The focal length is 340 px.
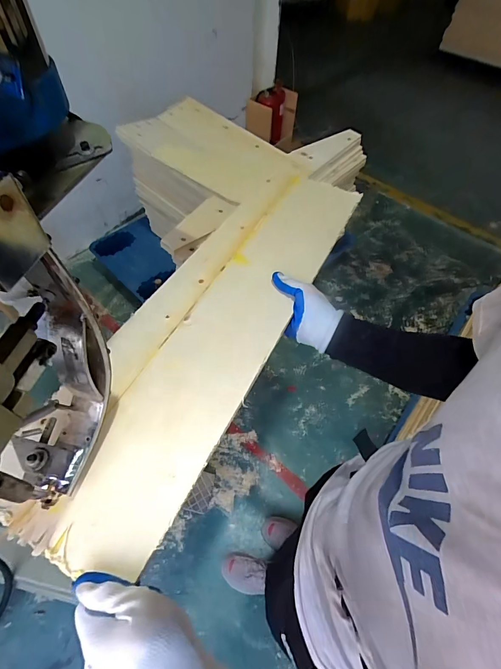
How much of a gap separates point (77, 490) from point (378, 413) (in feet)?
4.56

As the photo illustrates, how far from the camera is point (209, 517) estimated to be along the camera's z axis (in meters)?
1.25

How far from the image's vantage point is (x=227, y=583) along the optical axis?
1.14m

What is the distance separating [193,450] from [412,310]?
5.770ft

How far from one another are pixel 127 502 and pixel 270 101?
263.2 cm

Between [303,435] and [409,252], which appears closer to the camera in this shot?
[303,435]

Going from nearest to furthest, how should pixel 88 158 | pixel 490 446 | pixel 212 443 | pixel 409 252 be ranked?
pixel 490 446 < pixel 88 158 < pixel 212 443 < pixel 409 252

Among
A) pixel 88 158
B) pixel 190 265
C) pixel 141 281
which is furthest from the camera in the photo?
pixel 141 281

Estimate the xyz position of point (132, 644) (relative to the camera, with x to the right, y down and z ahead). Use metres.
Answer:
(-0.097, 0.254, 0.275)

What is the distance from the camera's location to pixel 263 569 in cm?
109.7

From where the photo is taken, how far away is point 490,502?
0.690 ft

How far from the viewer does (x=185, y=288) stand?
0.56 meters

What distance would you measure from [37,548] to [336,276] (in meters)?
1.86

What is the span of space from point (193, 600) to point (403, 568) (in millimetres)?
1124

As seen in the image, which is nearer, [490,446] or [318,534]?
[490,446]

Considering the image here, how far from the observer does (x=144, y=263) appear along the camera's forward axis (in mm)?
1761

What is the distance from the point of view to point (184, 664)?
27.0cm

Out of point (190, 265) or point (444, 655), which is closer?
point (444, 655)

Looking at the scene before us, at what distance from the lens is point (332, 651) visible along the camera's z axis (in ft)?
1.45

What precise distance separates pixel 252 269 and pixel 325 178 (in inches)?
39.94

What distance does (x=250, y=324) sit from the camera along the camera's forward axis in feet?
1.74

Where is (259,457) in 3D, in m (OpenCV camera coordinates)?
(0.038, 0.507, 1.381)

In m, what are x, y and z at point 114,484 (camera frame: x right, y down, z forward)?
(-0.152, 0.167, 0.374)
